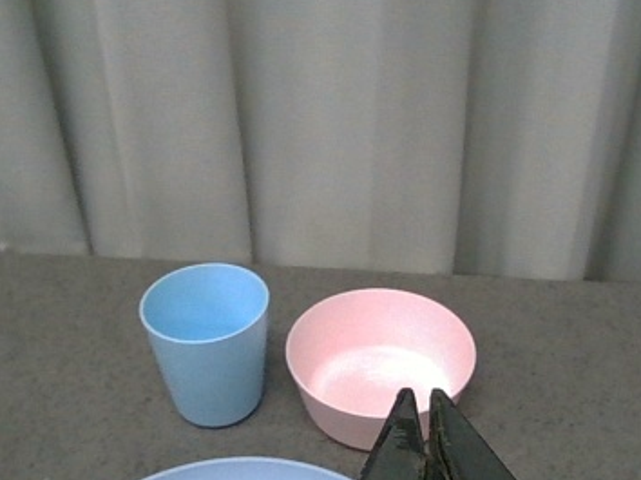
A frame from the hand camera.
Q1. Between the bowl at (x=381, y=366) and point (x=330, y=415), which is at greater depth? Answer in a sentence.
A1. Out of the bowl at (x=381, y=366) and point (x=330, y=415), the one further from the camera is the bowl at (x=381, y=366).

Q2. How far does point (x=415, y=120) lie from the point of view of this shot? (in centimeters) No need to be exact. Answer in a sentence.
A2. Looking through the camera, point (x=415, y=120) is about 53 cm away.

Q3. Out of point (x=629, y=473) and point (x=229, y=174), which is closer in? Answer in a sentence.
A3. Measured from the camera, the closer of point (x=629, y=473) and point (x=229, y=174) is point (x=629, y=473).

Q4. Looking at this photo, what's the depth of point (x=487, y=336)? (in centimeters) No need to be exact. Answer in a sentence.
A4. The estimated depth of point (x=487, y=336) from the camera is 54 cm.

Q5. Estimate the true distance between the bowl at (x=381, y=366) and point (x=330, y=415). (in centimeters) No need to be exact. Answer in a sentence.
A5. The actual distance between the bowl at (x=381, y=366) and point (x=330, y=415) is close to 9 cm.

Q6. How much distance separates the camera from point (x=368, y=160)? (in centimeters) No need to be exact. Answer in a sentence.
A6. The estimated depth of point (x=368, y=160) from the camera is 55 cm.

